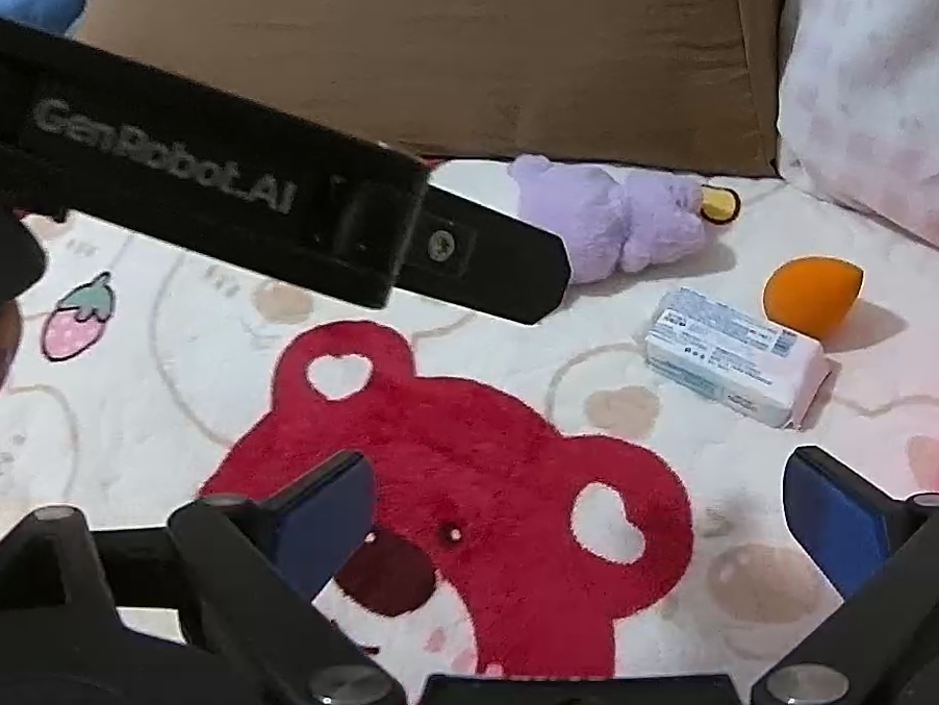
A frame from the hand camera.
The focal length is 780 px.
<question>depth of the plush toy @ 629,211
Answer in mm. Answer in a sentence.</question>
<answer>The distance from the camera to the plush toy @ 629,211 is 405 millimeters.</answer>
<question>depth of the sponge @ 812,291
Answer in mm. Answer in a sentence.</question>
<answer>The distance from the camera to the sponge @ 812,291 is 351 millimeters.</answer>
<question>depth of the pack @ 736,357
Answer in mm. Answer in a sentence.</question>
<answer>The distance from the camera to the pack @ 736,357 is 349 millimeters.</answer>
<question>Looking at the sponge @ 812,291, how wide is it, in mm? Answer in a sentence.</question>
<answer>Width-wise, the sponge @ 812,291 comes in at 42 millimeters.</answer>
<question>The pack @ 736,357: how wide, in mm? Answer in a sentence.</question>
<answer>The real width of the pack @ 736,357 is roughly 44 millimeters.</answer>
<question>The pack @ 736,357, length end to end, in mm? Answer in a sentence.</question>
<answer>The object referred to as the pack @ 736,357 is roughly 84 millimeters long.</answer>
